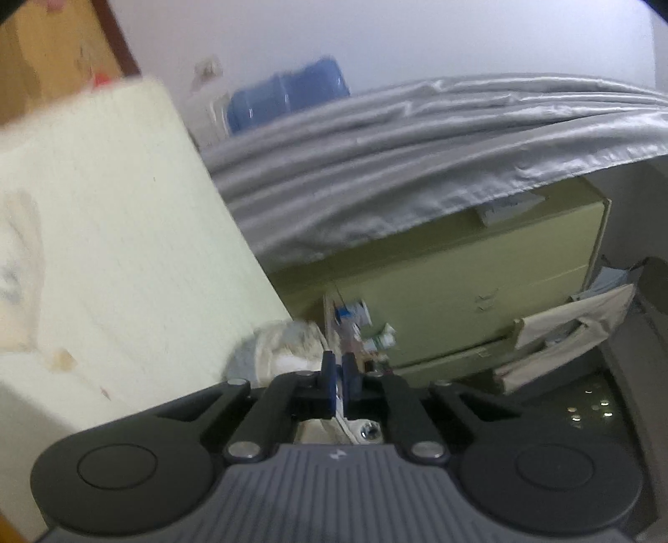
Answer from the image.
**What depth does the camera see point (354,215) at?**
Depth: 0.707 m.

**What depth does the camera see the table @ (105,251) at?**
Depth: 0.119 m.

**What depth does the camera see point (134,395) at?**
Depth: 0.115 m.

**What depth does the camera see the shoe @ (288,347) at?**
Depth: 0.211 m.

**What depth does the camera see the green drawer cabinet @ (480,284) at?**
Depth: 1.166 m.

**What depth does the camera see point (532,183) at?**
Depth: 0.661 m.

